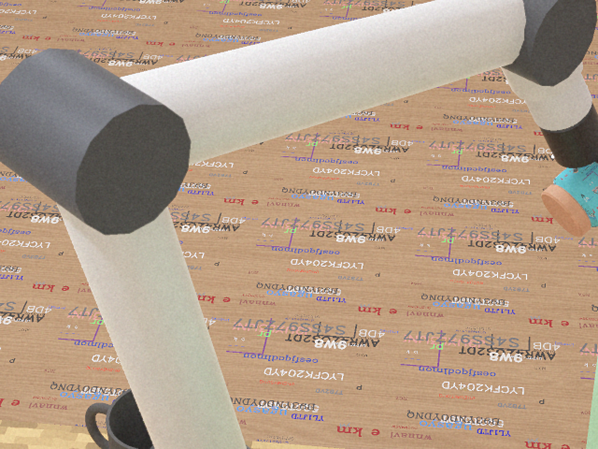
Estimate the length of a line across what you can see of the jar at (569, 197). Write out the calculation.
Actual size ≈ 6.7 cm
Edges: (569, 168), (569, 233)
Size in the image = 233 − 168 = 65 px
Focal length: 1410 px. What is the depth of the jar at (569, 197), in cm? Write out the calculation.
Depth = focal length × actual size ÷ size in the image = 1410 × 6.7 ÷ 65 = 145.3 cm
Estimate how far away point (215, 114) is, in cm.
95.5
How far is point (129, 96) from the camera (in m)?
0.878
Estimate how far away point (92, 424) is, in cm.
133.1
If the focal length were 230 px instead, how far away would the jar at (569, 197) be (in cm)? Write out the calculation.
Depth = focal length × actual size ÷ size in the image = 230 × 6.7 ÷ 65 = 23.7 cm
